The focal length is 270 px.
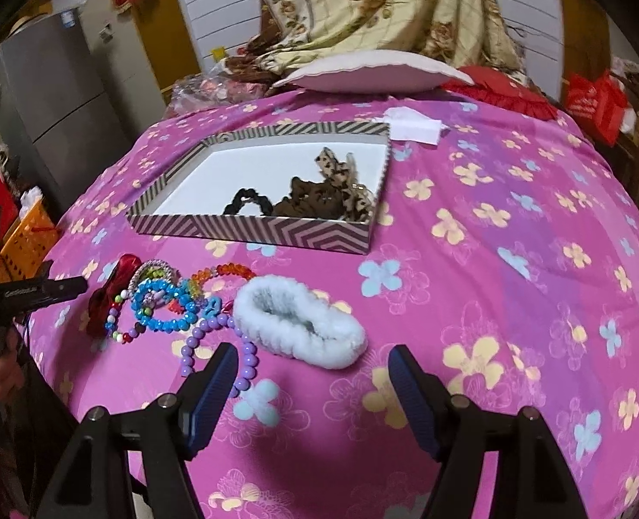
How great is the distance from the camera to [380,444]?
0.420 ft

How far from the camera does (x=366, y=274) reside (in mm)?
214

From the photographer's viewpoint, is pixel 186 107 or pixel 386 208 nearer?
pixel 386 208

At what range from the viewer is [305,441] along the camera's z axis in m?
0.136

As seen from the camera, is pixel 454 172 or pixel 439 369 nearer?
pixel 439 369

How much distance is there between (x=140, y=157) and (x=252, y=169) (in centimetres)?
50.0

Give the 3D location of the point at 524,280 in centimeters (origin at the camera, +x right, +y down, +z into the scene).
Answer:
(17.7, 1.4, 17.7)

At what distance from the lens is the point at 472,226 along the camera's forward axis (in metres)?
0.232

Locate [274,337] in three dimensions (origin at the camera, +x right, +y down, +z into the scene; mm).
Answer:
(-25, 44, 144)

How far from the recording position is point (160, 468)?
3.9 centimetres

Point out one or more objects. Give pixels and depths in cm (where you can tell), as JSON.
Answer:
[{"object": "patterned blanket", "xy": [388, 17]}, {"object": "black scrunchie", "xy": [245, 201], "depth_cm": 30.9}, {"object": "grey cabinet", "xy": [55, 99]}, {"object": "white pillow", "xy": [366, 70], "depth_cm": 44.7}, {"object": "orange basket", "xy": [24, 238]}, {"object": "striped box", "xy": [253, 231], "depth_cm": 24.2}]

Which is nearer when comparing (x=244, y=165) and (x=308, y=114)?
(x=244, y=165)

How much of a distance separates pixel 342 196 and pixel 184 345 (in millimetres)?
198

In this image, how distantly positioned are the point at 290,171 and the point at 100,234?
14.27 inches

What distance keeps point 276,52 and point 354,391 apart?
3.616 feet

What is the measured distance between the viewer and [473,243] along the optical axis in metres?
0.208

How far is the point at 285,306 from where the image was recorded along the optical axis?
0.534 ft

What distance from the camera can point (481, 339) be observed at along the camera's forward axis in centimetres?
15.6
